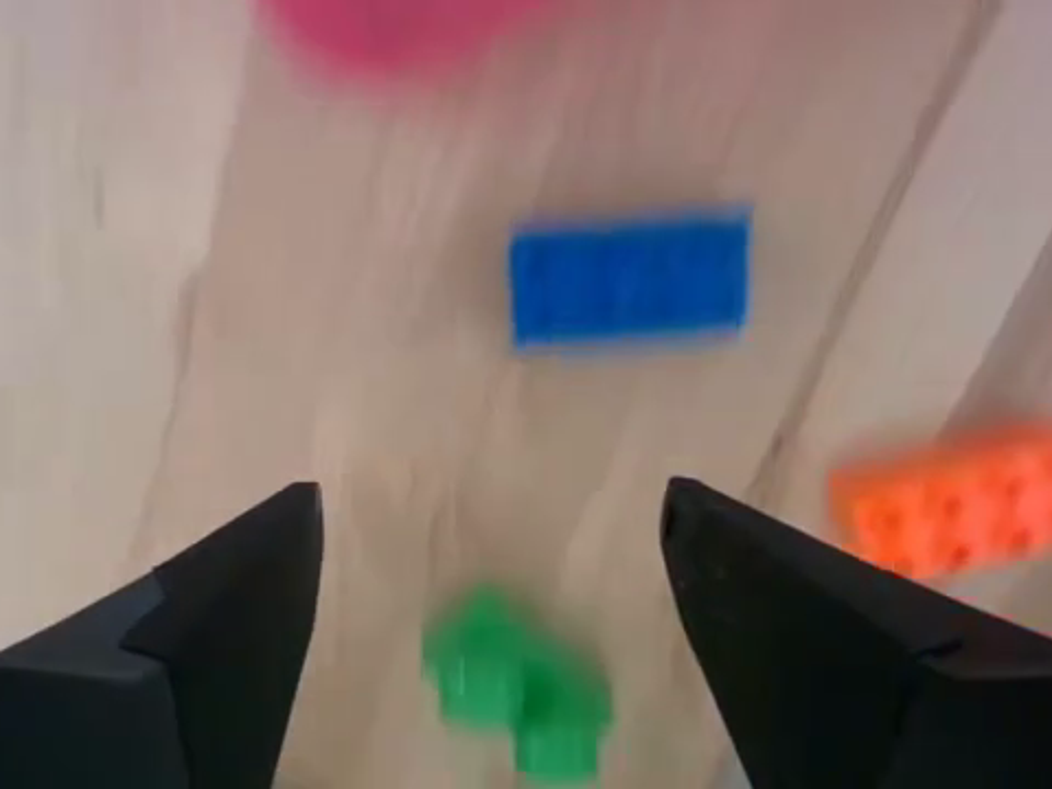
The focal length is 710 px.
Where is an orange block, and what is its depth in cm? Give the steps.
Position in the image: (987, 500)
Edges: (954, 442), (980, 564)
Size in the image = √((980 − 954)² + (564 − 442)²) = 125 px
Physical size ≈ 3.7 cm
Distance = focal length × physical size ÷ size in the image = 710 × 3.7 ÷ 125 = 21.0 cm
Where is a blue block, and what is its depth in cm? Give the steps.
Position in the image: (623, 281)
Edges: (512, 287), (748, 269)
Size in the image = √((748 − 512)² + (287 − 269)²) = 237 px
Physical size ≈ 6.4 cm
Distance = focal length × physical size ÷ size in the image = 710 × 6.4 ÷ 237 = 19.2 cm
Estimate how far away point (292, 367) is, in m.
0.229
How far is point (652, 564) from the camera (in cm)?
23.7
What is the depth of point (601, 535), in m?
0.236
